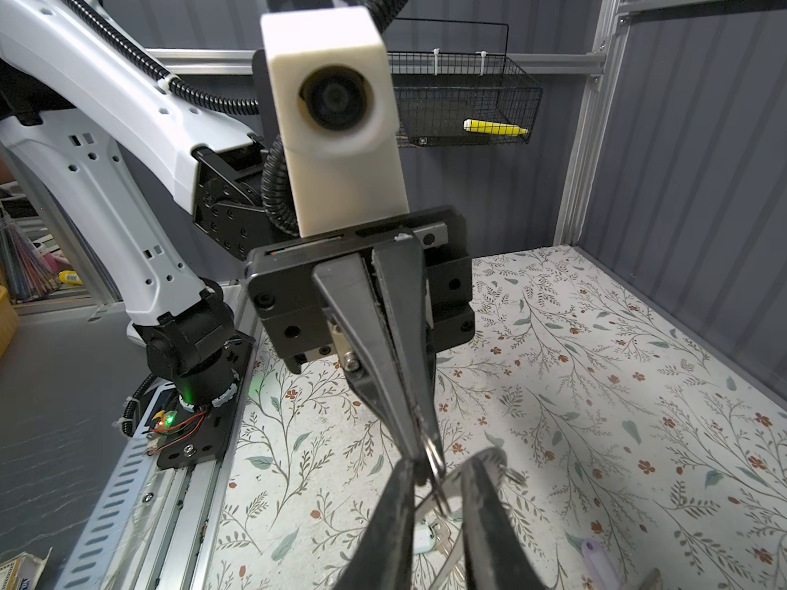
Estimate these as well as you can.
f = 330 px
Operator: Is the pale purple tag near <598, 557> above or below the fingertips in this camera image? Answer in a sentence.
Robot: The pale purple tag near <598, 557> appears below the fingertips in the camera image.
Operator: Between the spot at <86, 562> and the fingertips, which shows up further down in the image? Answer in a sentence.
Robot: In the image, the spot at <86, 562> appears further down.
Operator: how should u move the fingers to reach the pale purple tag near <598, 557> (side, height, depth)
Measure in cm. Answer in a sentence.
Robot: For the tool tip to get to the pale purple tag near <598, 557>, move it 15.3 cm to the right, 26.9 cm down and 10.9 cm forward.
